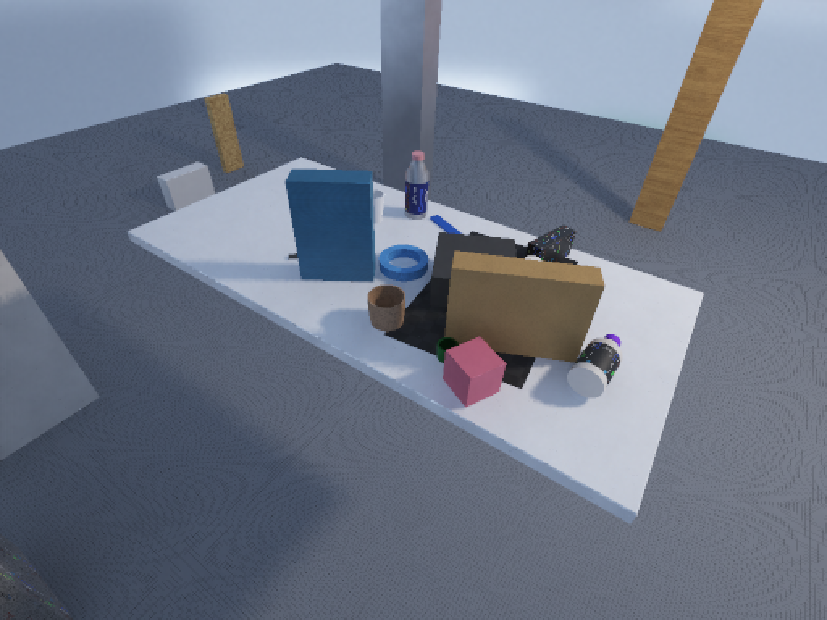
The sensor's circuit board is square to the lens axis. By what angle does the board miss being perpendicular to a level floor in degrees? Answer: 41
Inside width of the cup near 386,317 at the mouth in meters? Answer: 0.07
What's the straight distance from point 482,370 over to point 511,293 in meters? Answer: 0.14
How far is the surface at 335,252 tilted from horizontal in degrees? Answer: 90
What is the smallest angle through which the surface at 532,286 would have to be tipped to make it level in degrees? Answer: 89
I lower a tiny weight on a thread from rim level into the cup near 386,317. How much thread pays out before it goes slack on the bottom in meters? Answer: 0.06
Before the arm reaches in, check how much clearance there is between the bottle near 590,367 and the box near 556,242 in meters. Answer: 0.24
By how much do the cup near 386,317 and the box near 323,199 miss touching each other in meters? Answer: 0.09
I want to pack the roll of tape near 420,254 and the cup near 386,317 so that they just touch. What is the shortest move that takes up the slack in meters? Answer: 0.10
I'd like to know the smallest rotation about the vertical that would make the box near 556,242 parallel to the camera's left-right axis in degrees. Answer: 39
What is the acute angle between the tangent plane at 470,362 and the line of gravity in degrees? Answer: 89
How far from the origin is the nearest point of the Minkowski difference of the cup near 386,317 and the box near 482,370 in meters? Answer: 0.14
